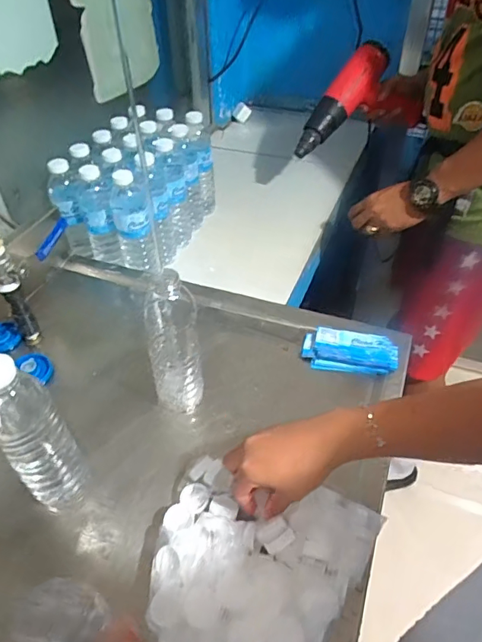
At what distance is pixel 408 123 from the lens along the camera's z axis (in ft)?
3.41

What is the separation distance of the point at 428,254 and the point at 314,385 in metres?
0.49

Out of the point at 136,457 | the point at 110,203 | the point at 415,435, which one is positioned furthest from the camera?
the point at 110,203

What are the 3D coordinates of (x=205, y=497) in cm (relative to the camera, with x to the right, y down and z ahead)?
(-4.0, 19.6, 52.2)

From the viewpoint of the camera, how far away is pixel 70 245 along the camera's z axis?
84.3cm

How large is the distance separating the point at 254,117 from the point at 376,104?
1.508ft

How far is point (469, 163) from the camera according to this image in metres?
0.73

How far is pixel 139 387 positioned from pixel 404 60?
1363mm

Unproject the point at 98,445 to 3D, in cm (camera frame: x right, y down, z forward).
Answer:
(-18.0, 15.8, 59.7)

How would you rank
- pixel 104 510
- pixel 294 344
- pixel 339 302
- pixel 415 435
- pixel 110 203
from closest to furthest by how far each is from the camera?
pixel 415 435
pixel 104 510
pixel 294 344
pixel 110 203
pixel 339 302

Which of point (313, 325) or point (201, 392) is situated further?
point (313, 325)

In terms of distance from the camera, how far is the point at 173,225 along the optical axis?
0.90 meters

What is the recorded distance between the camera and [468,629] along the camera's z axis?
30.6 cm

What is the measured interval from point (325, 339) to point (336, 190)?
2.153ft

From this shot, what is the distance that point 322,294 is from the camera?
162.3 centimetres

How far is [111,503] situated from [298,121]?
1088 millimetres

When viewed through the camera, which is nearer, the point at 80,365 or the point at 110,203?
the point at 80,365

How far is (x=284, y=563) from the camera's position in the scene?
0.45 meters

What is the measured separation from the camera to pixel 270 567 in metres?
0.44

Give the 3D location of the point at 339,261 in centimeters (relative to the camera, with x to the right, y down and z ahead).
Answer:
(30.9, -18.8, 148.4)

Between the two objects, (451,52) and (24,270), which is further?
(451,52)

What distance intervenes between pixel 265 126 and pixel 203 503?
109.2cm

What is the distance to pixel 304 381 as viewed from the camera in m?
0.66
